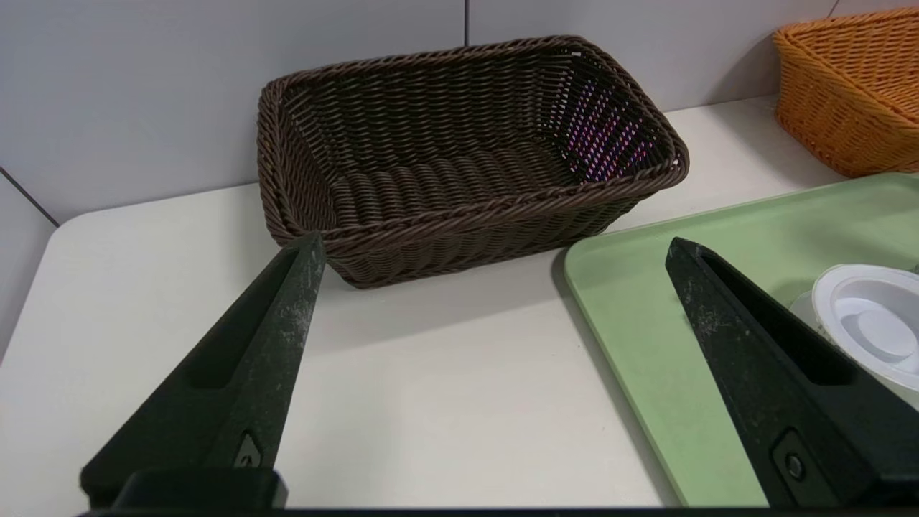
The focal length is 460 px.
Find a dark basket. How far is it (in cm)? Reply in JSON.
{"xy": [461, 156], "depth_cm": 46.5}
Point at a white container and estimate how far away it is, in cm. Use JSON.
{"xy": [859, 307], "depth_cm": 34.4}
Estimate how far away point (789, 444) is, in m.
0.077
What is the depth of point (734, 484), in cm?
28.3
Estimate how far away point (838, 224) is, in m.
0.420
